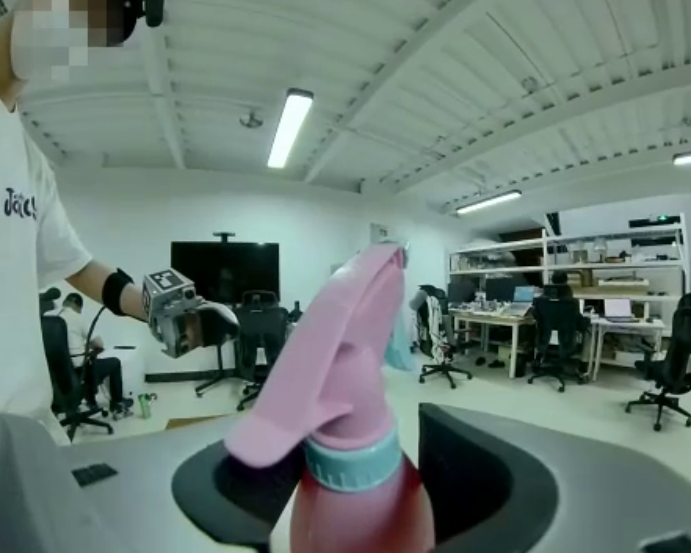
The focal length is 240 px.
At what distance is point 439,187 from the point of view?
12.096 ft

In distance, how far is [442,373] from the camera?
2.74 m

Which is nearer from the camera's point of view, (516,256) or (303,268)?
(303,268)

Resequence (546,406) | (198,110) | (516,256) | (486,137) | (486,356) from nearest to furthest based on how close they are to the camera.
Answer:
1. (546,406)
2. (198,110)
3. (486,137)
4. (486,356)
5. (516,256)

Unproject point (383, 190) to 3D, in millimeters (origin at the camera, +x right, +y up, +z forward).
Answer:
(599, 1414, 3727)

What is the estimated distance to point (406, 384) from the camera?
255.1cm

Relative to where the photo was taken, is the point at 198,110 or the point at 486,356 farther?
the point at 486,356

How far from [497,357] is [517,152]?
9.580 ft

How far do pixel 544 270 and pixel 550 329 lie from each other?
1.18m

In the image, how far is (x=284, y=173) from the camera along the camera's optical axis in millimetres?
3206

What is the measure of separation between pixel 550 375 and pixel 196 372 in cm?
434.9

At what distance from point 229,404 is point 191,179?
8.977 feet

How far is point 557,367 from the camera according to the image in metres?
2.10

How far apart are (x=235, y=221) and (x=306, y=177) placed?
1.14 meters

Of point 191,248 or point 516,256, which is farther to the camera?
point 516,256

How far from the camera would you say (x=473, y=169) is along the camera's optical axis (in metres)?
3.01

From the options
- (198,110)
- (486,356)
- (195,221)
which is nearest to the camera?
(198,110)

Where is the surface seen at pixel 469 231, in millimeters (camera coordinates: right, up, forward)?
(2647, 1004, 4669)

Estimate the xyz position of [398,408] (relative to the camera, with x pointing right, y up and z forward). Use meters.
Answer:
(0.495, -1.258, 2.033)

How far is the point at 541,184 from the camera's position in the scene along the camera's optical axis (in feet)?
9.21

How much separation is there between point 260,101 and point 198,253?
1668 mm

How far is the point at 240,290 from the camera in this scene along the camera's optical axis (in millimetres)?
2560

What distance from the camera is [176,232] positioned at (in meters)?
2.62
